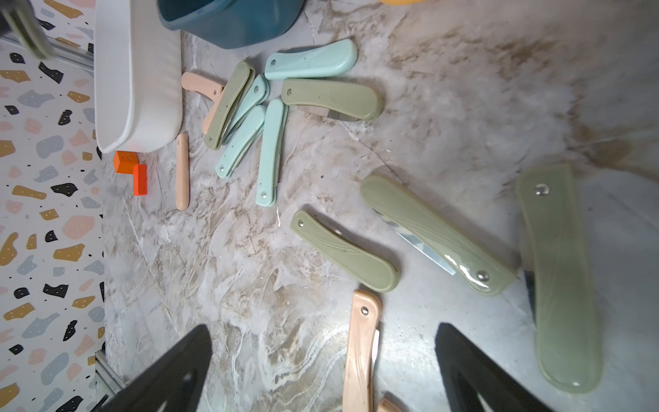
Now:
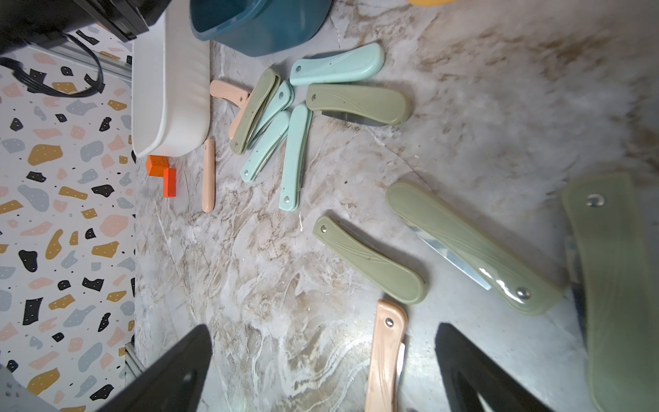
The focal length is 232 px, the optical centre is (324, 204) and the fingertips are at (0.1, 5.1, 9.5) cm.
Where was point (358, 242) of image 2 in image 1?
[334, 235]
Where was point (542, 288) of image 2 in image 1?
[499, 271]
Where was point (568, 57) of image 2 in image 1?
[520, 58]
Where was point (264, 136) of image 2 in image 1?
[240, 130]
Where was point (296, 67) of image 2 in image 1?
[270, 60]
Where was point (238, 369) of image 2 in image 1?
[217, 368]
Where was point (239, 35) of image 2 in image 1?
[210, 26]
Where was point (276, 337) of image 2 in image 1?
[255, 333]
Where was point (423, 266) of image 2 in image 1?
[395, 255]
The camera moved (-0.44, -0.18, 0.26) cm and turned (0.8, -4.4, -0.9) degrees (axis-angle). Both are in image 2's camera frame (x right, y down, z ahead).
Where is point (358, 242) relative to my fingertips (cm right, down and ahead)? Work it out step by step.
Same point in image 1: (334, 235)
Lens distortion: small
Corrected for the turn = (334, 235) rotated by (-0.8, 4.4, 0.9) degrees = (351, 239)
Disparity in x = 351 − 358 = -7 px, too small to triangulate
Depth by eye ≈ 17.6 cm
Right of the camera ≈ 2.6 cm
Down from the camera ≈ 2.7 cm
Offset = (right, down, depth) − fingertips = (2.6, 2.7, 17.6) − (0.1, 5.1, 9.5) = (2.5, -2.4, 8.1) cm
If I closed now, would that point be between the fingertips? no
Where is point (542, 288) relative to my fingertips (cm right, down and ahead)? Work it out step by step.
Same point in image 1: (499, 271)
Lens distortion: small
Corrected for the turn = (499, 271) rotated by (-0.8, 4.4, 0.9) degrees = (528, 282)
Disparity in x = 528 − 542 = -14 px
Pixels from centre = 528 − 324 = 204 px
Depth = (focal length × move right − pixels from centre × move ahead) / disparity = (232 × (-0.44) − 204 × 0.26) / (-14) = (-102.08 − 53.04) / (-14) = -155.12 / (-14) = 11.1 cm
Right of the camera ≈ 10.5 cm
Down from the camera ≈ 3.8 cm
Offset = (right, down, depth) − fingertips = (10.5, 3.8, 11.1) − (0.1, 5.1, 9.5) = (10.4, -1.3, 1.6) cm
If I closed now, would that point be between the fingertips? no
